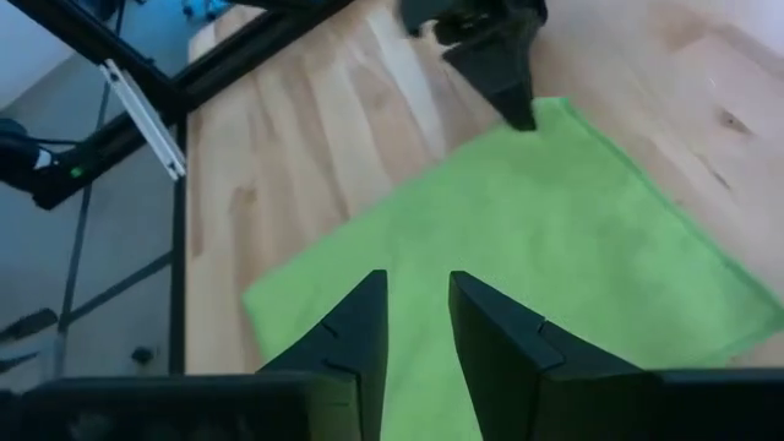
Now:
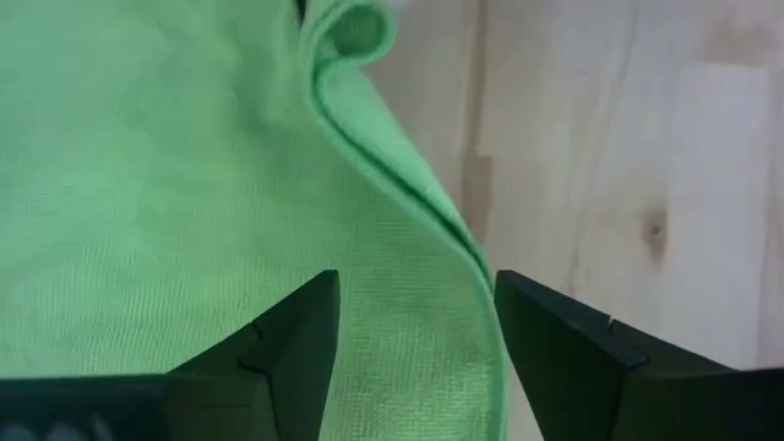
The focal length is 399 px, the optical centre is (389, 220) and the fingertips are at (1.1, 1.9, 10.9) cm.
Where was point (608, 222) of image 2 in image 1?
[697, 126]
